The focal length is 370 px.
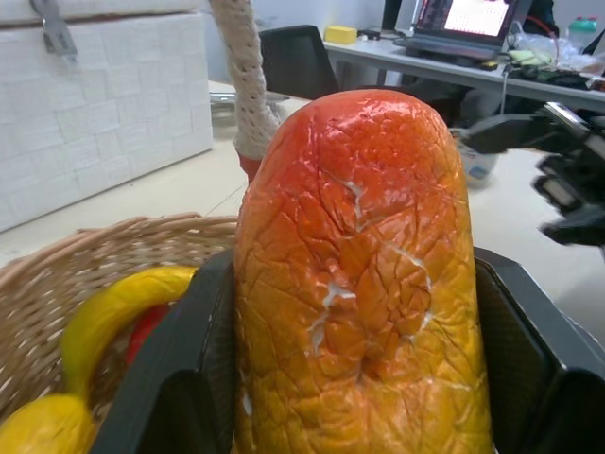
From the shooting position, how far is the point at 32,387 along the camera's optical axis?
196 millimetres

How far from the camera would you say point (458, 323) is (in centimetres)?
6.7

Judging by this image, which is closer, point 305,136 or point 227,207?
point 305,136

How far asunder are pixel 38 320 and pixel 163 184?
0.895 feet

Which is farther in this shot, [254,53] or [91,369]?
[91,369]

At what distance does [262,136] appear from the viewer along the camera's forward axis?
170 millimetres

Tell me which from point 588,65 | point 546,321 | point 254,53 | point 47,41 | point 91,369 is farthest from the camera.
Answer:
point 588,65

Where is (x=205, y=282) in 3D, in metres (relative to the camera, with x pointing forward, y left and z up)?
(0.073, 0.019, -0.010)

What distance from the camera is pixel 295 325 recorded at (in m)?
0.065

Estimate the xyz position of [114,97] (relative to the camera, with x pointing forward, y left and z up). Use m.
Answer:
(0.390, 0.196, 0.140)

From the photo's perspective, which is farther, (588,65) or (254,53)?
(588,65)

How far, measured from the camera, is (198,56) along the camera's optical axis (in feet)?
1.445

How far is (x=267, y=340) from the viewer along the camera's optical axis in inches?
2.64

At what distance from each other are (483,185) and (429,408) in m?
0.515

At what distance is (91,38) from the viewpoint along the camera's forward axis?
35.0cm

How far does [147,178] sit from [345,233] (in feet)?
1.457

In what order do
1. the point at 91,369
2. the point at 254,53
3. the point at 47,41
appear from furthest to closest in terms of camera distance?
the point at 47,41 → the point at 91,369 → the point at 254,53

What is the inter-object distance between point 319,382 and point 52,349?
209 millimetres

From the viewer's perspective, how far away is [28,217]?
375mm

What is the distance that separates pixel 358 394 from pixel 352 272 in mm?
20

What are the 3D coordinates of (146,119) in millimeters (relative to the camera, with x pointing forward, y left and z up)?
(427, 179, 127)

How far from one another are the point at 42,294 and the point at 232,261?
0.173 meters

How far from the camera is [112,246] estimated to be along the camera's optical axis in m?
0.219
